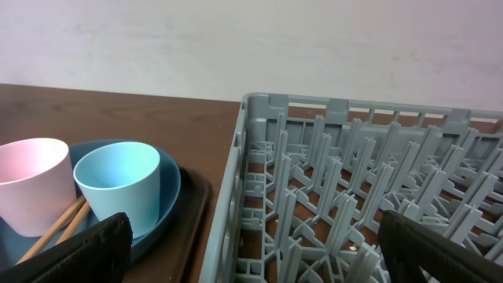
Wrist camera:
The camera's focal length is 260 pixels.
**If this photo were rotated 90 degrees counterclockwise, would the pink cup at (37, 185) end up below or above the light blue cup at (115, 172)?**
Below.

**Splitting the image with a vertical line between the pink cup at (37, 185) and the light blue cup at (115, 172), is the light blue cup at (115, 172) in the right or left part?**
Right.

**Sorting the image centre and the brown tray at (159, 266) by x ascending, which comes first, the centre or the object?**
The object.

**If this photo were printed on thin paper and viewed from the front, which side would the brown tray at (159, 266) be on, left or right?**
Left.

